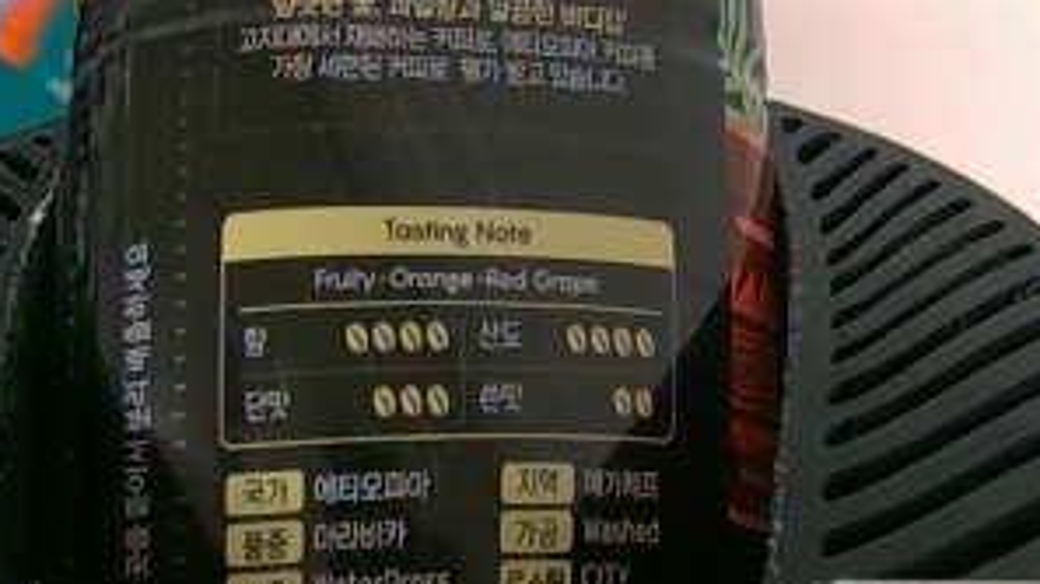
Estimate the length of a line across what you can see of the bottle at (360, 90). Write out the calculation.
Actual size ~ 5.1 cm
Edges: (75, 90), (761, 90)
Size in pixels = 761 - 75 = 686 px
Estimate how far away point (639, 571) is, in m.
0.091
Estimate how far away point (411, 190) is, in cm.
9.2
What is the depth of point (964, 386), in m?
0.087
